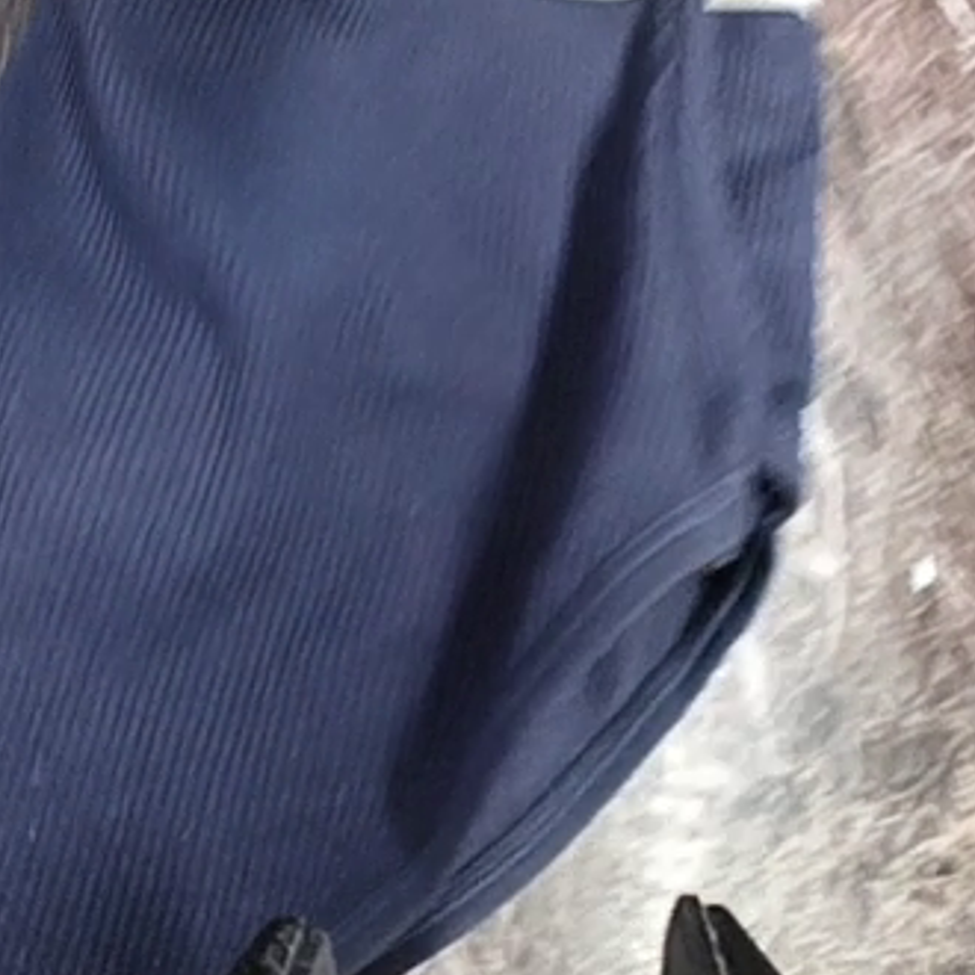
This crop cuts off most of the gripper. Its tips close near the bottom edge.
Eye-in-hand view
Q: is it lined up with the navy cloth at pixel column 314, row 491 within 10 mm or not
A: no
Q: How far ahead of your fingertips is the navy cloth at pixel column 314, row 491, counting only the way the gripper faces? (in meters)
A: Projected onto the approach axis, the distance from the fingertips to the navy cloth at pixel column 314, row 491 comes to 0.070 m.
